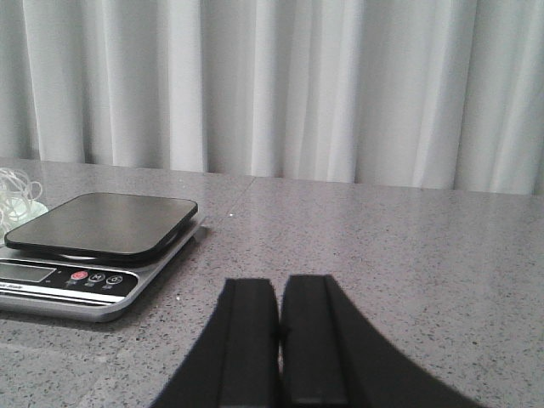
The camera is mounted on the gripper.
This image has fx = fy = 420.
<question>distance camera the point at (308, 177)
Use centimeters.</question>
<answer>73.6 cm</answer>
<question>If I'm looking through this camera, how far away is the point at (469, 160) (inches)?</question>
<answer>27.3 in</answer>
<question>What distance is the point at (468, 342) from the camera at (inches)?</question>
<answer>11.8 in</answer>
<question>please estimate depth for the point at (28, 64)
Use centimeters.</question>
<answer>78.7 cm</answer>
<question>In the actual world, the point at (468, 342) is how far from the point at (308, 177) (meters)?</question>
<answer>0.462 m</answer>
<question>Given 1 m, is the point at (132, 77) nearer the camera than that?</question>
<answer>Yep</answer>
